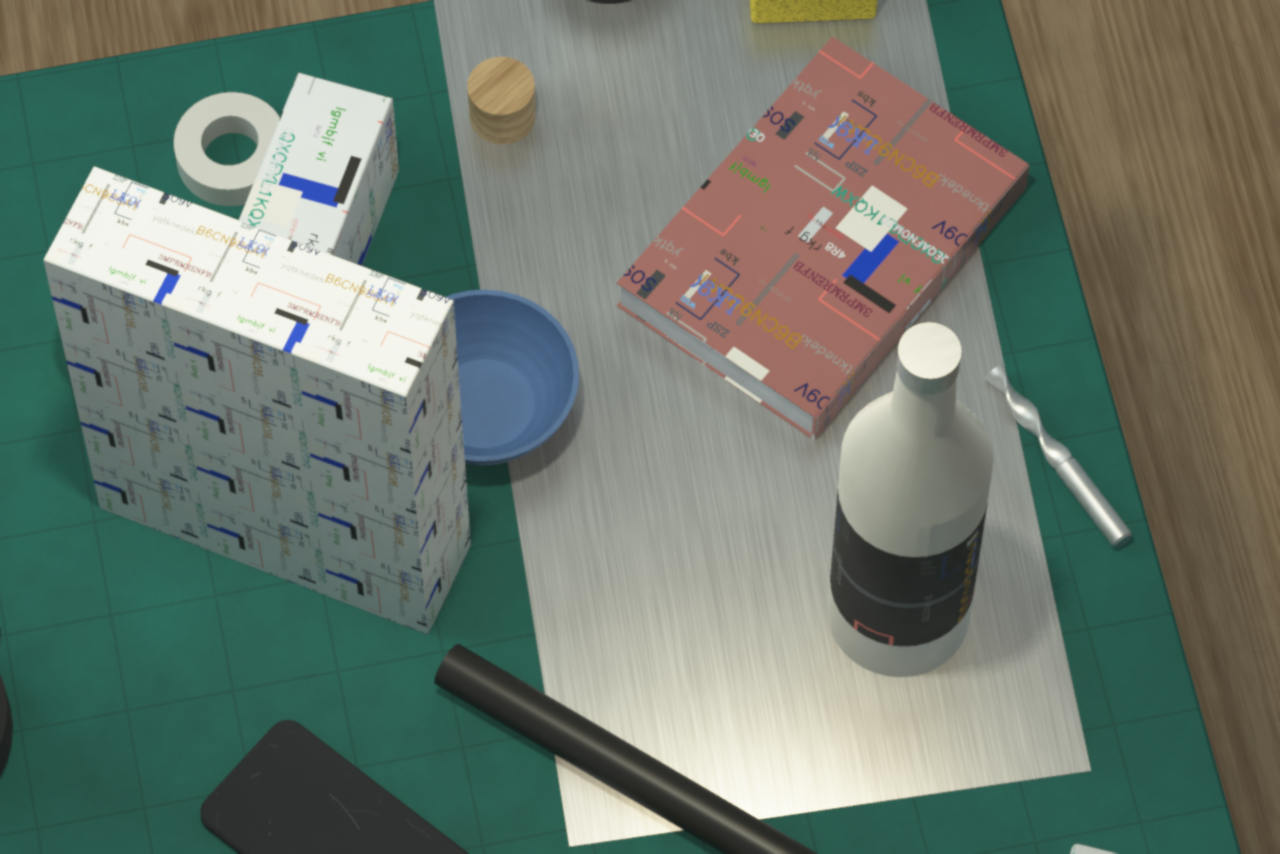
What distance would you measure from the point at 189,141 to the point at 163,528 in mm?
232

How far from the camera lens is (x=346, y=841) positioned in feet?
8.203

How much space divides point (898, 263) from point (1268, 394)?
1.087 m

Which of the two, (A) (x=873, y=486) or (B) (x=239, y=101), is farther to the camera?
(B) (x=239, y=101)

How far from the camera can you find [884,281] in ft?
8.616

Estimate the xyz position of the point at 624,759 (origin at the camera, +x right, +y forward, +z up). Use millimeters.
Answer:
(-8, 2502, -172)

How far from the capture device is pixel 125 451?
2.512 m

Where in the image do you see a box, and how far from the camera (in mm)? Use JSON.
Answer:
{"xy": [264, 398], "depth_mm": 2381}

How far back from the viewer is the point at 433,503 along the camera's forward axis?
8.062 feet

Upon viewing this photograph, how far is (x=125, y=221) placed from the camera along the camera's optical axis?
7.723 ft

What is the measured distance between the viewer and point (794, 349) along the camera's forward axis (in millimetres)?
2607

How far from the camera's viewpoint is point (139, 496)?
2.557m

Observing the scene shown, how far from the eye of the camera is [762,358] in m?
2.605

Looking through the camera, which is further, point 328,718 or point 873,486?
point 328,718

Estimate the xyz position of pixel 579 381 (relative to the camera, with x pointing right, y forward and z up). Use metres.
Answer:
(-0.033, 2.629, 0.025)

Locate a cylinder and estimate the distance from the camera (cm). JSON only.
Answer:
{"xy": [501, 100], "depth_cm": 267.1}

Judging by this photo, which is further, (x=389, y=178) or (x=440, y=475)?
(x=389, y=178)

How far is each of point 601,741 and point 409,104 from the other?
0.413 meters

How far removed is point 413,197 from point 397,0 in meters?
1.159
